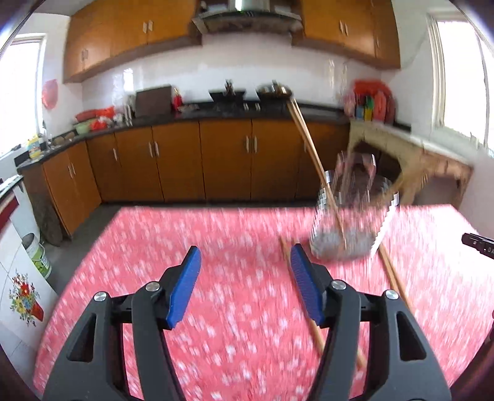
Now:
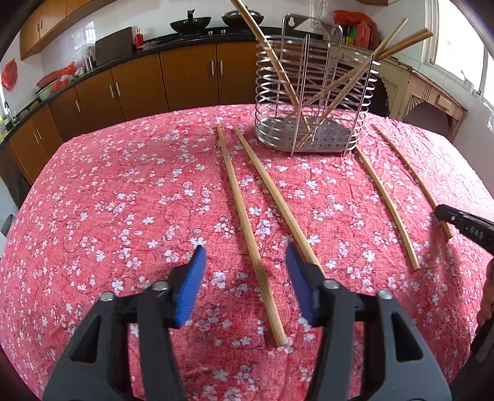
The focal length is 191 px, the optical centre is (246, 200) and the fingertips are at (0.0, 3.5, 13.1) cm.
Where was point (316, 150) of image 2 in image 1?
[350, 254]
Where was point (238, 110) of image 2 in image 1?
[291, 219]
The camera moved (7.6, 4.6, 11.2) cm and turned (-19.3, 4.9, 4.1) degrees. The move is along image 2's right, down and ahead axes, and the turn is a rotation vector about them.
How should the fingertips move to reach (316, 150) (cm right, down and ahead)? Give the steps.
Same point in image 1: (350, 254)
Lens distortion: too large to triangulate
Depth by eye ≈ 21.4 cm
Right of the camera ≈ 8.5 cm
Down from the camera ≈ -6.0 cm
Offset = (right, down, depth) - fingertips = (8.5, -6.0, 21.4) - (0.0, 3.5, 13.1) = (8.5, -9.5, 8.3) cm
Between the fingers? no
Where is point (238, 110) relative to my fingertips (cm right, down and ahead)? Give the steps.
Same point in image 1: (291, 219)
Lens distortion: too large to triangulate
Depth by eye ≈ 29.8 cm
Right of the camera ≈ -1.4 cm
Down from the camera ≈ -15.3 cm
Offset = (right, down, depth) - fingertips = (-1.4, -15.3, 29.8) - (0.0, 3.5, 13.1) = (-1.4, -18.8, 16.7) cm
Between the fingers? no
